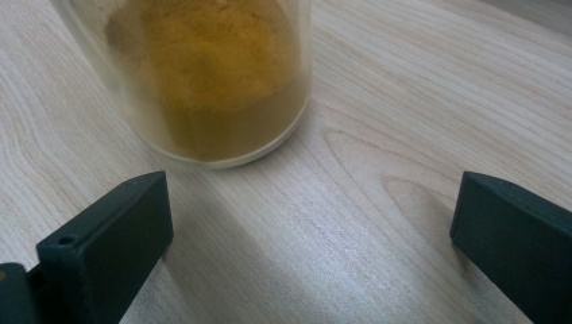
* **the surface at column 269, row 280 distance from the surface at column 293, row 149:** 6 centimeters
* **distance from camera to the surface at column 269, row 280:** 11 centimeters
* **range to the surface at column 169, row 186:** 13 centimeters
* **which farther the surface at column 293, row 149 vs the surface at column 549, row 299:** The surface at column 293, row 149
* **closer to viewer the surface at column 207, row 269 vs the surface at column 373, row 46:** The surface at column 207, row 269
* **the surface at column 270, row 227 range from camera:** 12 centimeters
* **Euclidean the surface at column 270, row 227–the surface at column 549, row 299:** 8 centimeters
